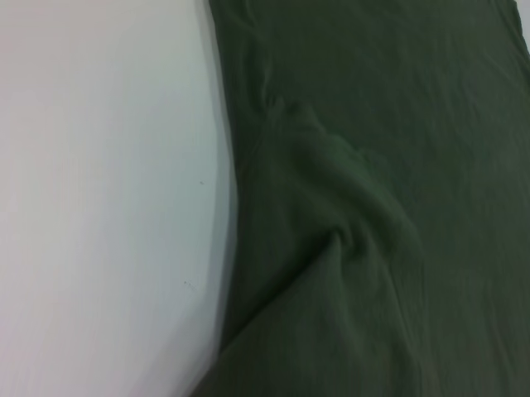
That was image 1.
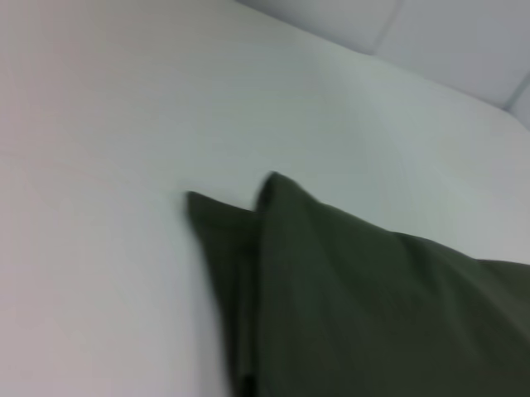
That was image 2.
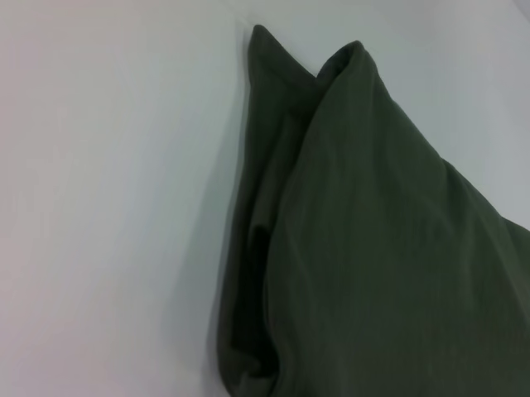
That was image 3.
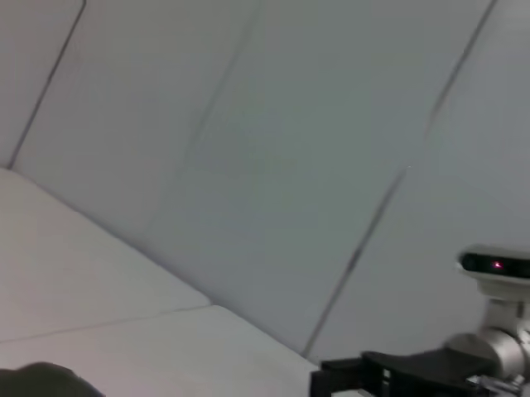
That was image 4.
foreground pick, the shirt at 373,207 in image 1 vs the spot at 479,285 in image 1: shirt at 373,207 in image 1
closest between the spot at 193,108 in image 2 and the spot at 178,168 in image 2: spot at 178,168 in image 2
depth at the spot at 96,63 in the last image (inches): 40.4
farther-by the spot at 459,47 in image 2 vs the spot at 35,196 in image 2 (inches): 26.4
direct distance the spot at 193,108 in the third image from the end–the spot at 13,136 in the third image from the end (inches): 6.8
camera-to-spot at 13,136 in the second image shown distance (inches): 12.6
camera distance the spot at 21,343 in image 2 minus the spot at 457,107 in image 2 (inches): -27.6
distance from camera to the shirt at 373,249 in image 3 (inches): 10.6
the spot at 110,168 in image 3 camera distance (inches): 8.0
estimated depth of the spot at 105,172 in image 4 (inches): 39.4
